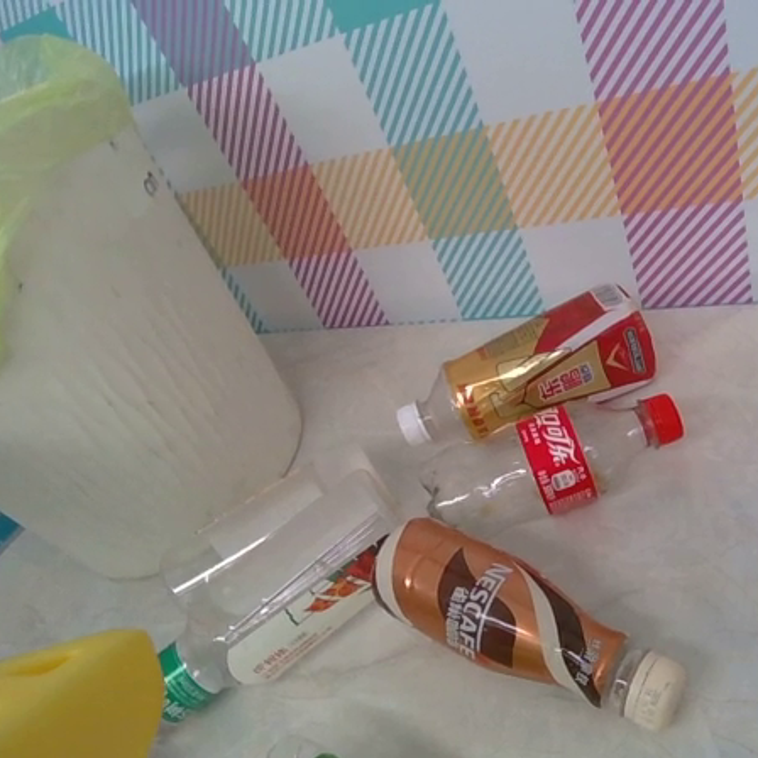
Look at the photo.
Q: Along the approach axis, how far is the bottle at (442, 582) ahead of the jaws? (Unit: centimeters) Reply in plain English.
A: Ignoring sideways offset, the bottle at (442, 582) is ahead of the fingertips along the gripper's axis by 19.5 centimeters.
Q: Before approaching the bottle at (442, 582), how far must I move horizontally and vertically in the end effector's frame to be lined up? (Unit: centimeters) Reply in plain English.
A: The in-plane displacement from the gripper axis to the bottle at (442, 582) amounts to 2.0 centimeters to the left and 15.6 centimeters down.
